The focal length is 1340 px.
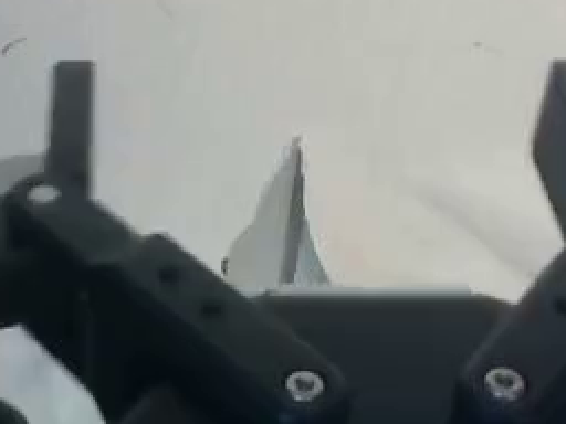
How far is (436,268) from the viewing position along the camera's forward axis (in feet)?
2.49

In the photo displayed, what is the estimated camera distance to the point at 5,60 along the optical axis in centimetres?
64.9

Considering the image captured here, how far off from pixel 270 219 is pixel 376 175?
63 mm

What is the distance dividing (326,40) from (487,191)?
0.13 meters

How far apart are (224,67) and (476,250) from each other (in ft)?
0.61

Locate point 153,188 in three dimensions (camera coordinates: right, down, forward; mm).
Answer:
(-69, -13, 713)

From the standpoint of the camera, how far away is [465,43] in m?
0.65

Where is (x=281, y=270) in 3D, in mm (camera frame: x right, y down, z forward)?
(0, 33, 756)

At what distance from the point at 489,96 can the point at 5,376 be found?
0.35m

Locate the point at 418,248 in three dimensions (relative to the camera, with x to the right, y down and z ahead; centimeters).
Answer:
(7.4, 2.0, 74.7)

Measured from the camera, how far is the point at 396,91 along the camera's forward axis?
669 mm

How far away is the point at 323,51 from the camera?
650 mm

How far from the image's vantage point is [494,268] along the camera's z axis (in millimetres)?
760

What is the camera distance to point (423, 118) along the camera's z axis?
682mm

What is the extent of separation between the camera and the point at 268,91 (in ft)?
2.19

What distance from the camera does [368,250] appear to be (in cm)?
74.1

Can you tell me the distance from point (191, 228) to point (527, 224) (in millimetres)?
179

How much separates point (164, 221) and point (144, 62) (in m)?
0.11
